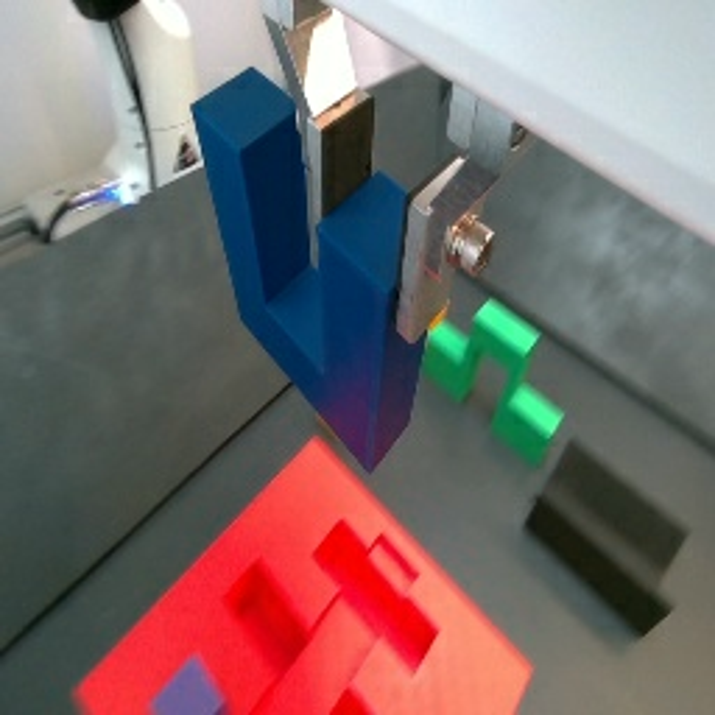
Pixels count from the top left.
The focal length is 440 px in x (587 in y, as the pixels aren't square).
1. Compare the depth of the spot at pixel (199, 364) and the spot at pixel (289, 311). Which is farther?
spot at pixel (199, 364)
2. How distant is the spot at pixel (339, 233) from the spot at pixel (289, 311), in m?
0.073
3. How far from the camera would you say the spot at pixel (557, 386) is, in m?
0.555
